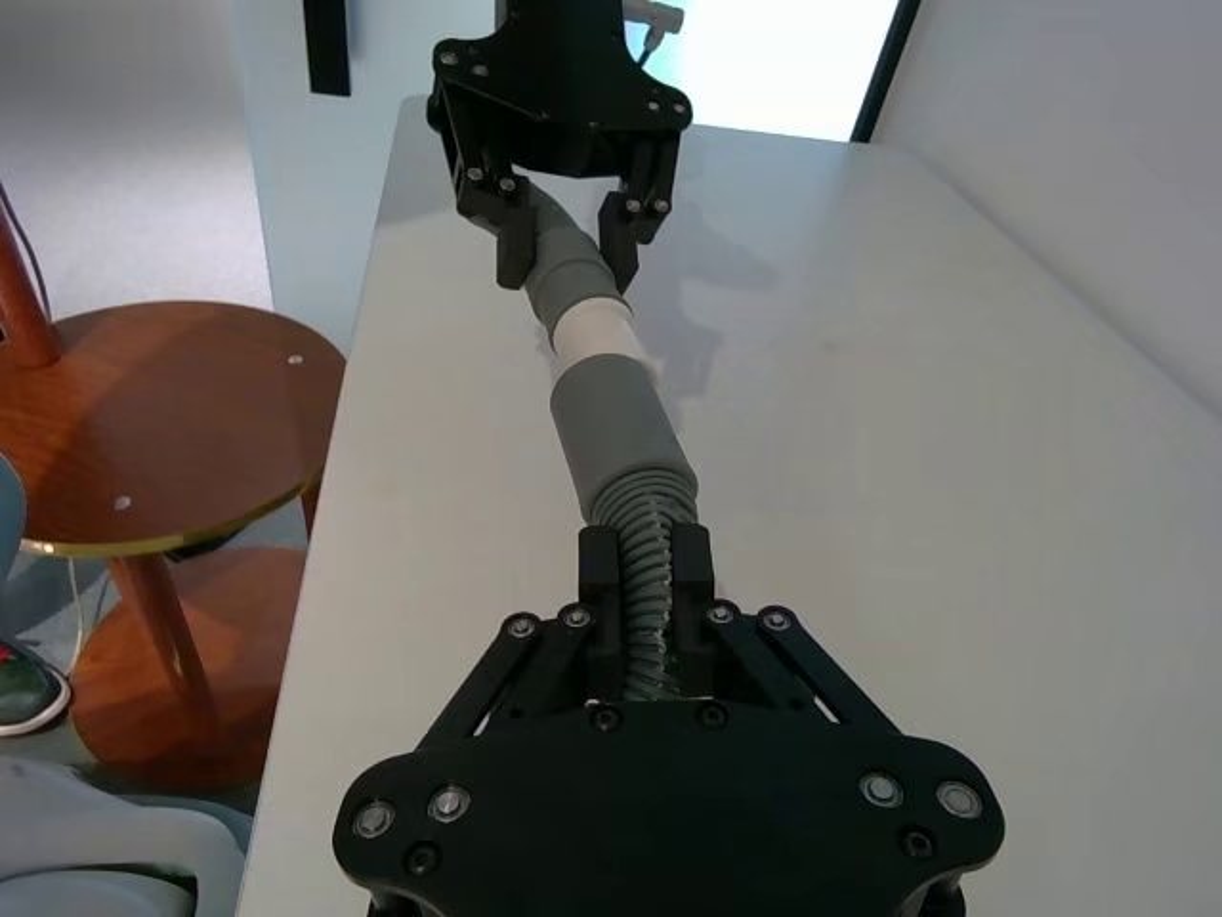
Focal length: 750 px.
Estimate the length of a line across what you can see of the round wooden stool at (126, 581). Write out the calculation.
Physical span ≈ 66.4 cm
Endpoints: (93, 751), (182, 303)
Span in the image = √((182 - 93)² + (751 - 303)²) = 457 px
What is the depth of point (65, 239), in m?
1.434
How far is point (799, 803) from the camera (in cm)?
10.3
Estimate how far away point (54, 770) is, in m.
0.755
